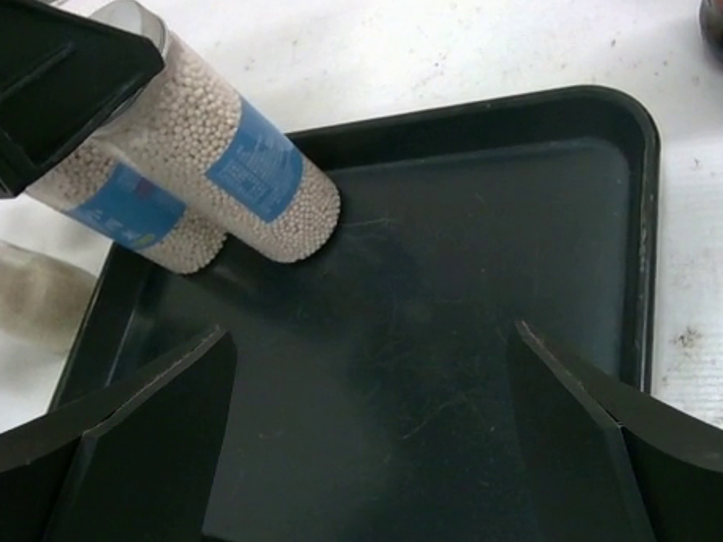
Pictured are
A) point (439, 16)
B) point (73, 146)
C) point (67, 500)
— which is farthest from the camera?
point (439, 16)

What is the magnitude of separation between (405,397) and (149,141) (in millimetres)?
160

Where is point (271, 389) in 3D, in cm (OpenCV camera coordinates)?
(-4.7, 6.3, 33.4)

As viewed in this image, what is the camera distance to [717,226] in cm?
24.6

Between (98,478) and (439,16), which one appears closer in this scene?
(98,478)

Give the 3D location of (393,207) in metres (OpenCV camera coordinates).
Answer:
(0.017, -0.035, 0.341)

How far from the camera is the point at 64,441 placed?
8.1 centimetres

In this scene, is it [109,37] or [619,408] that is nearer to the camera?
[619,408]

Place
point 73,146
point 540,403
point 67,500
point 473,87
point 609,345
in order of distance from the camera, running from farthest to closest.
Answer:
point 473,87 > point 609,345 > point 73,146 > point 540,403 > point 67,500

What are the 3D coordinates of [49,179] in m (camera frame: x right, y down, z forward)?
(-0.156, -0.046, 0.317)

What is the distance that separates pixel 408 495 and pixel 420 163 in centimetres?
17.3

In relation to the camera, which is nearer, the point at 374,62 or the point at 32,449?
the point at 32,449

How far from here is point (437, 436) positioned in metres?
0.274

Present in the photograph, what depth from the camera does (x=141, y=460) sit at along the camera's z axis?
9.5cm

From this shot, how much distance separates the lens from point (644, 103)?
28.5 centimetres

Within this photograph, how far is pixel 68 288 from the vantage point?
1.405 ft

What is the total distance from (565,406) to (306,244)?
0.844 ft

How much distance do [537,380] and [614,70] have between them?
0.236 m

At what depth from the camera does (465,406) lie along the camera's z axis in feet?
0.893

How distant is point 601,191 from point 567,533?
0.678 feet

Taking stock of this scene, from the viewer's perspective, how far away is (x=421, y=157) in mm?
342

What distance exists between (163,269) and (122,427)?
0.349 m

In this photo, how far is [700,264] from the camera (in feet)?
0.800
